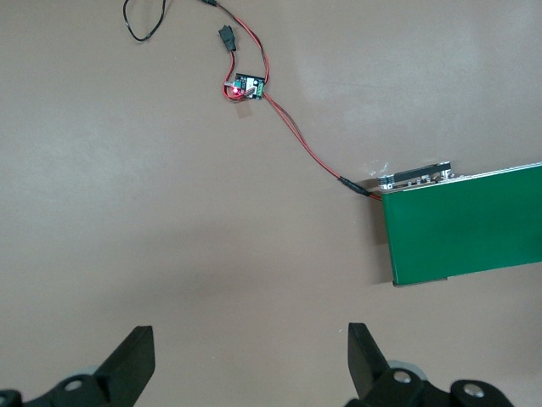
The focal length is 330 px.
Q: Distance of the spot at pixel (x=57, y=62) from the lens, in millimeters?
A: I'd say 566 millimeters.
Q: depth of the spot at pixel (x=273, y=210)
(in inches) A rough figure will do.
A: The camera is 23 inches from the spot at pixel (x=273, y=210).
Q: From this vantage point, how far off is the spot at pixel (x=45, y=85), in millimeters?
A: 572 millimeters.
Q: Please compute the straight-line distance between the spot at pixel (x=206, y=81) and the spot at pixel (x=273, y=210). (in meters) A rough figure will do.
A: About 0.25 meters.
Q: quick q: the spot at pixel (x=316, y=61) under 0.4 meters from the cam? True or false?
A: False.
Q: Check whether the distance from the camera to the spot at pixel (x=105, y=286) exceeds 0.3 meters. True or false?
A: True.
